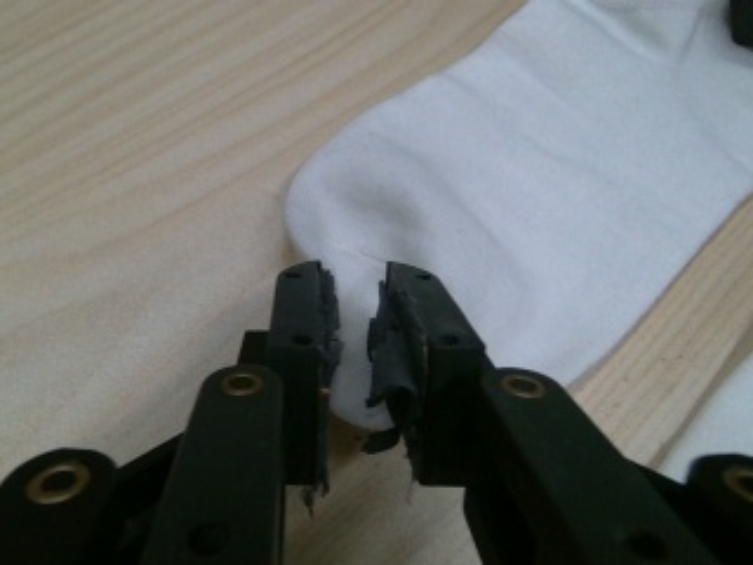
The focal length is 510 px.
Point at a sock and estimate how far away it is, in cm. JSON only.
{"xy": [547, 173], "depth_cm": 13.6}
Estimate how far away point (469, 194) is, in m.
0.12
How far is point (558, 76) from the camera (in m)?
0.15
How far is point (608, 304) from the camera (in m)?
0.12
